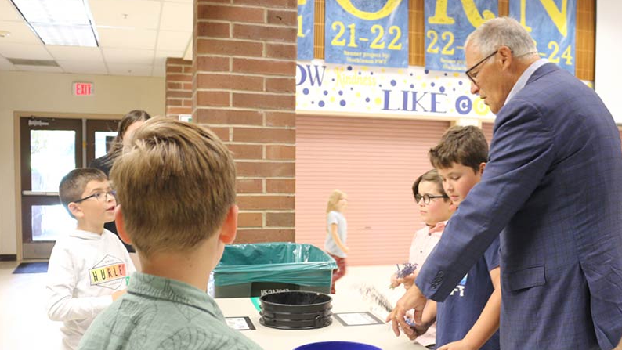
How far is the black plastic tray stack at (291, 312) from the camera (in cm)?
218.4
